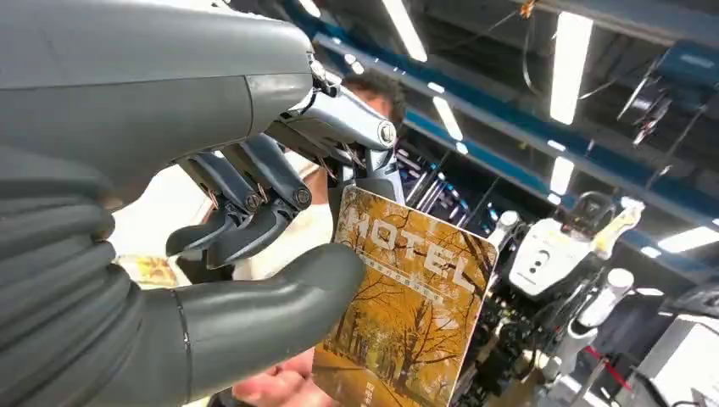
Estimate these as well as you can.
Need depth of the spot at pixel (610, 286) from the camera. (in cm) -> 156.0 cm.
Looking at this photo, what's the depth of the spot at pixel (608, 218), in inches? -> 68.0 in.
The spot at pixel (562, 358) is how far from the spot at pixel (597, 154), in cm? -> 297.0 cm.
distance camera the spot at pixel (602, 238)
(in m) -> 1.634 m.
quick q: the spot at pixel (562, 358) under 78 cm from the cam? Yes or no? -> No.
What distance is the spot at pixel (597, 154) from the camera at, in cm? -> 378.0 cm.
